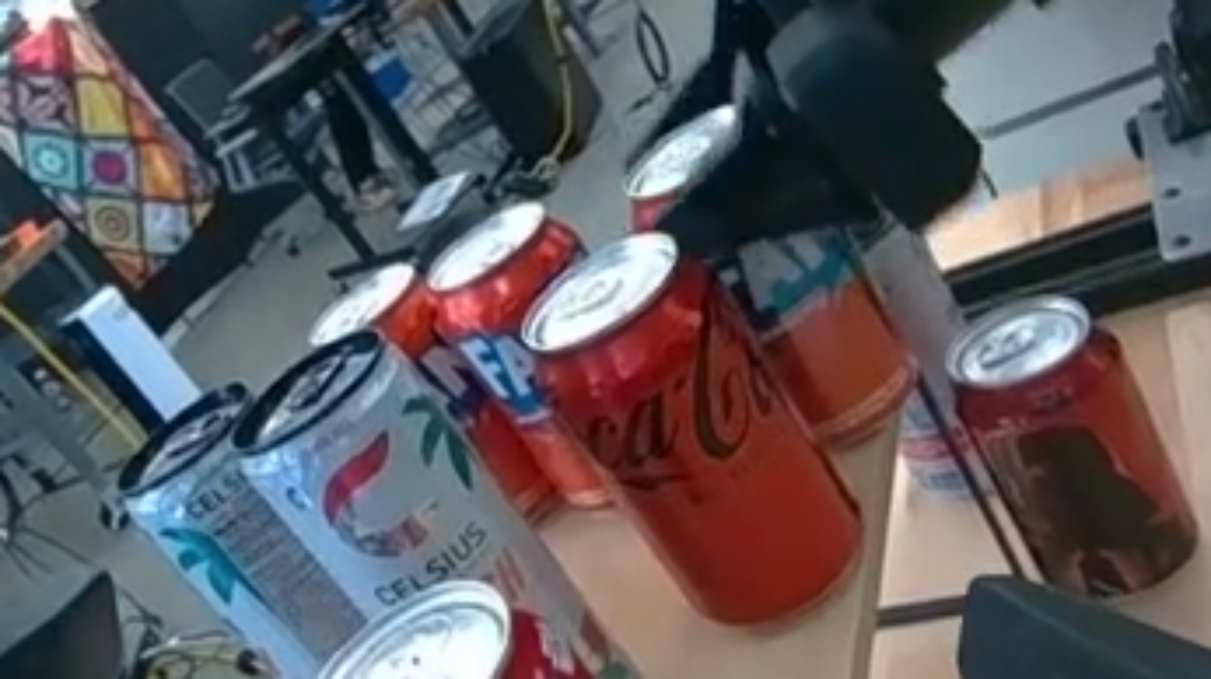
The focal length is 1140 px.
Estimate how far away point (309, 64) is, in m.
4.258
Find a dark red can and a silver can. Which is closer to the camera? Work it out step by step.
Dark red can: pixel (1055, 414), depth ≈ 43.3 cm
Silver can: pixel (365, 467), depth ≈ 30.5 cm
Comparison: 30.5 < 43.3
Closer to the camera: silver can
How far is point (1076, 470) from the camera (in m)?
0.442
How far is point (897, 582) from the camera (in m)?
0.560
